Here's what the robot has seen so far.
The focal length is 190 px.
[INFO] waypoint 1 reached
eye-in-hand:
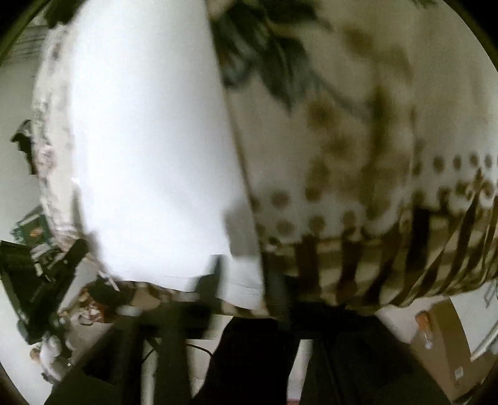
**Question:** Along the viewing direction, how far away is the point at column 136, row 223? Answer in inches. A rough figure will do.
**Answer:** 6

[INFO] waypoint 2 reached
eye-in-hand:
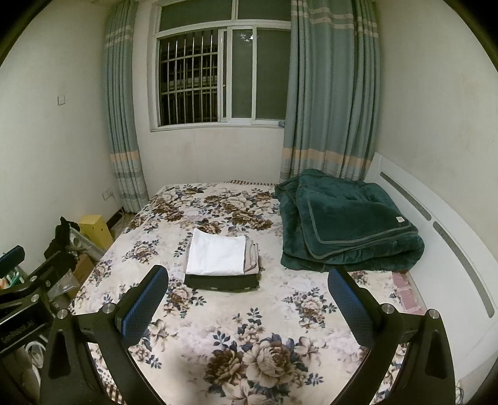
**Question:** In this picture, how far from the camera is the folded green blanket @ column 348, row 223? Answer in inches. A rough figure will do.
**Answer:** 31

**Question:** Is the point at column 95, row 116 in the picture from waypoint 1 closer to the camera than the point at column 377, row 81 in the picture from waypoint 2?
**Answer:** Yes.

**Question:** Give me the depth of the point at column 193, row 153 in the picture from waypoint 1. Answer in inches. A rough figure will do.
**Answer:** 5

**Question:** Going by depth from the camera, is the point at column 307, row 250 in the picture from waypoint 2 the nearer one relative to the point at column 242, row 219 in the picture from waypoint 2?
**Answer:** Yes.

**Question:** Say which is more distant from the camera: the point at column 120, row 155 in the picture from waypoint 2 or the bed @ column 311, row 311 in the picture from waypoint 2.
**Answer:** point at column 120, row 155 in the picture from waypoint 2

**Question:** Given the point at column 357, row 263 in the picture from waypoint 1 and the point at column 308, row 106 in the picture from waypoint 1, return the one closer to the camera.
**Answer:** point at column 308, row 106 in the picture from waypoint 1

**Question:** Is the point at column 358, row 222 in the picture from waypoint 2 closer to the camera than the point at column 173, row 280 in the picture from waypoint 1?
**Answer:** No.

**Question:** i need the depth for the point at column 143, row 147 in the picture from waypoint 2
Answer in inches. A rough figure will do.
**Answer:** 68

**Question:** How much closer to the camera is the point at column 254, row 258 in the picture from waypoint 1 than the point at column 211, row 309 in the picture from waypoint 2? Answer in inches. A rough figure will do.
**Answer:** 23

